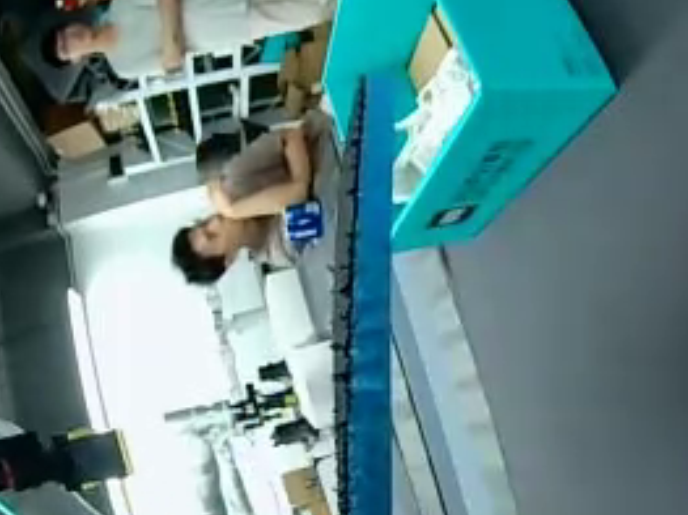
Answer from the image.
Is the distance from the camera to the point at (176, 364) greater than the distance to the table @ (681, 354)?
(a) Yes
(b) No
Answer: (a) Yes
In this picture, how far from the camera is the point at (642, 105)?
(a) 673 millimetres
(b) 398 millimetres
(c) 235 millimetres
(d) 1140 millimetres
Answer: (b) 398 millimetres
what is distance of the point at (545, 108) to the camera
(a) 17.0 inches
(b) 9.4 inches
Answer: (a) 17.0 inches
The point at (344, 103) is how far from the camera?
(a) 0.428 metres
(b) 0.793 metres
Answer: (b) 0.793 metres
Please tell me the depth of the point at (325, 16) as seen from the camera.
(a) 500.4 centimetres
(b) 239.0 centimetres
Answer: (b) 239.0 centimetres
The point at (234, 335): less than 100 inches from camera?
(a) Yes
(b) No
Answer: (b) No
